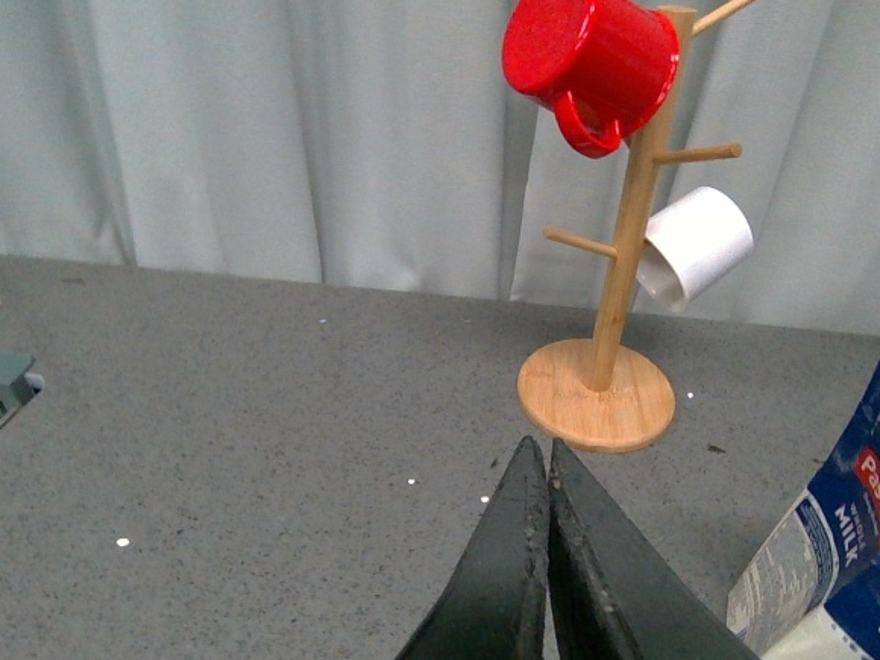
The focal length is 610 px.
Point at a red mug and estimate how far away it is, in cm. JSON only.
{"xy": [586, 49], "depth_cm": 29.6}
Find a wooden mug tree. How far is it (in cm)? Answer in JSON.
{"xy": [615, 276], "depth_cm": 43.3}
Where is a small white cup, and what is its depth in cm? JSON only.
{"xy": [692, 248], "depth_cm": 41.5}
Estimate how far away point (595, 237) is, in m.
0.566
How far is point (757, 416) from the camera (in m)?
0.505
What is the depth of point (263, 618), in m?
0.341
